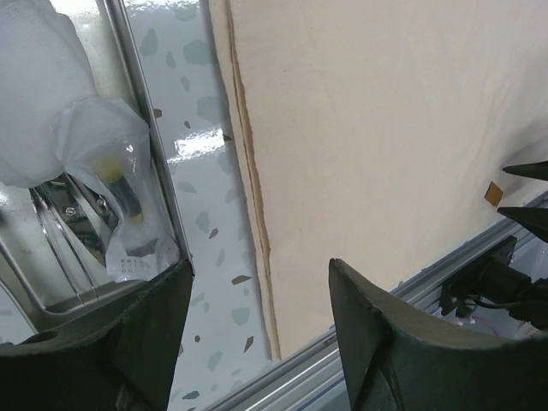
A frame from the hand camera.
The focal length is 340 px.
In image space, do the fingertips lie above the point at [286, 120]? No
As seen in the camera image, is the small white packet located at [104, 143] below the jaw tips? No
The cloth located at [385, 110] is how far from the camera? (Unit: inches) ~11.3 inches
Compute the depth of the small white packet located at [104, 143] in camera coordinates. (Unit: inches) ~6.4 inches
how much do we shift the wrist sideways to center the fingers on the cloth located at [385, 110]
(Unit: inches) Right 4.0 inches
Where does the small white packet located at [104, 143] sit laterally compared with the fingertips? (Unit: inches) Left 3.1 inches
